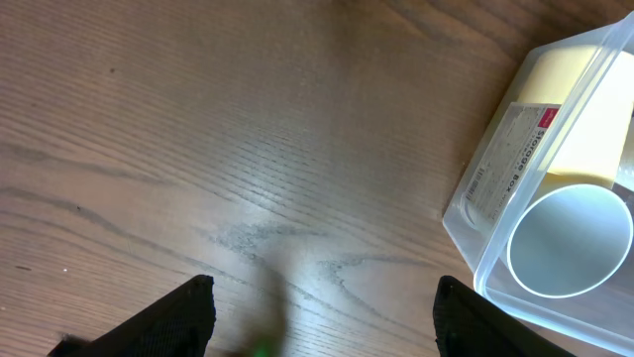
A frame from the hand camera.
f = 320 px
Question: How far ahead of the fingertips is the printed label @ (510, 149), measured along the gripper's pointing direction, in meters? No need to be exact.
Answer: 0.13

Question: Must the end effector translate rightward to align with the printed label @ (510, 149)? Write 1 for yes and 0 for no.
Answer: 1

